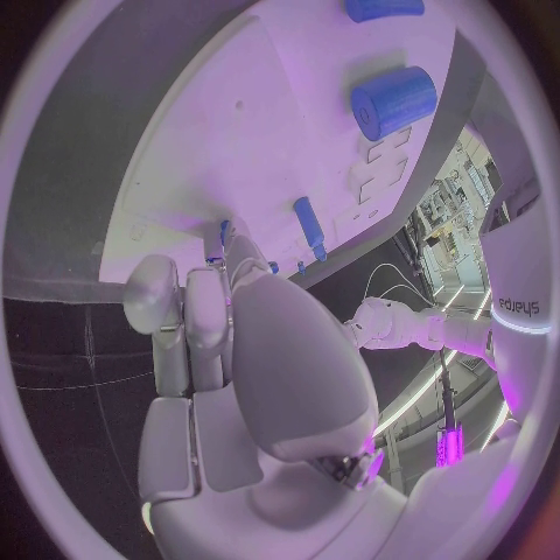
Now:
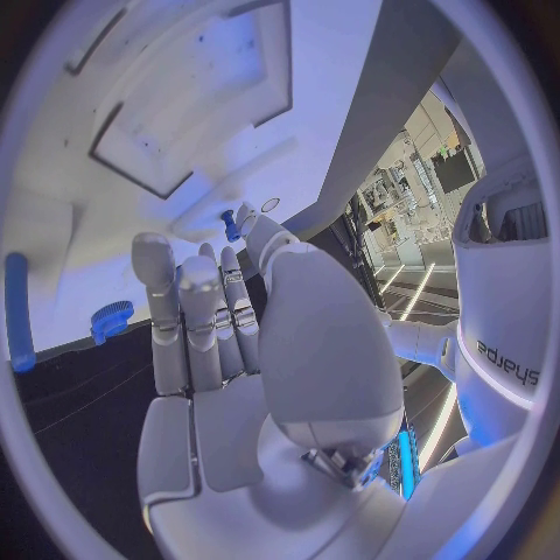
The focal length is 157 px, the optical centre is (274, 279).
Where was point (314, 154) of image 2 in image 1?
[396, 188]
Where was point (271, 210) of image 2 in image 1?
[369, 218]
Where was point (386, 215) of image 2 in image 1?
[445, 229]
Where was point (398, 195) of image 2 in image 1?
[456, 207]
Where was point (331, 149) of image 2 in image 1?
[403, 185]
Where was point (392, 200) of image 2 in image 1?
[450, 212]
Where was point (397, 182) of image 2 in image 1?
[454, 193]
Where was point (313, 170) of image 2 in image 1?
[393, 196]
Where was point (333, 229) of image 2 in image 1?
[396, 240]
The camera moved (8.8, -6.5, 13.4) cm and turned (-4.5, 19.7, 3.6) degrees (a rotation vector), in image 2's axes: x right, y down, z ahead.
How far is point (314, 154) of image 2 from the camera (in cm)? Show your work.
Match in image 1: (396, 188)
Lens distortion: too large to triangulate
Estimated depth ≈ 12.6 cm
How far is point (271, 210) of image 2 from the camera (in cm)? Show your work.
Match in image 1: (369, 218)
Lens distortion: too large to triangulate
Estimated depth ≈ 18.1 cm
